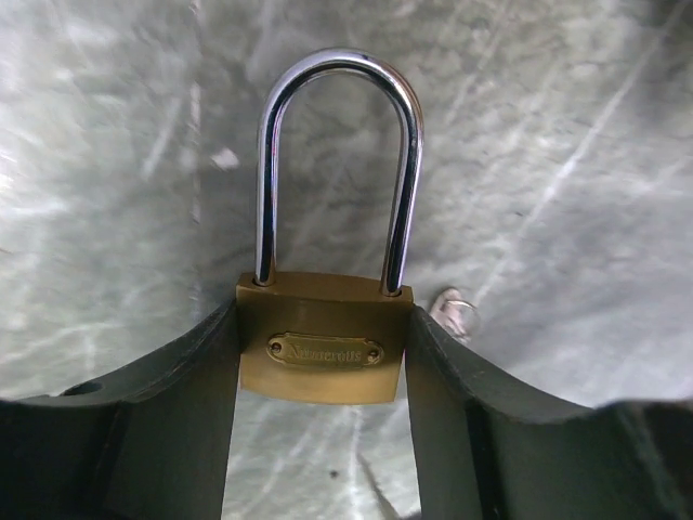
Prompt: Estimate, in the real 3D scene, the distance from the spot at pixel (592, 267) to the spot at pixel (383, 96). Roughly is fine.
Response: ~18 centimetres

Prompt: How far from the spot at pixel (190, 76) is the spot at pixel (592, 300)? Roughly is fine.
Response: ~26 centimetres

Prompt: Please tell me whether the spot at pixel (631, 288) or the spot at pixel (219, 363) is farther from the camera.
Response: The spot at pixel (631, 288)

Prompt: Tell me the distance from the viewpoint to the spot at pixel (592, 267). Roughly is fine.
Response: ~24 centimetres

Prompt: Tell me how far into the scene the spot at pixel (383, 96) sits, measured from the camera. Roughly is fine.
Response: ~14 centimetres

Prompt: Check whether the spot at pixel (592, 300) lies at a greater depth than the spot at pixel (190, 76).
Response: Yes

Prompt: From where this photo was taken, how far away is the spot at pixel (689, 193)? Roughly is fine.
Response: ~25 centimetres

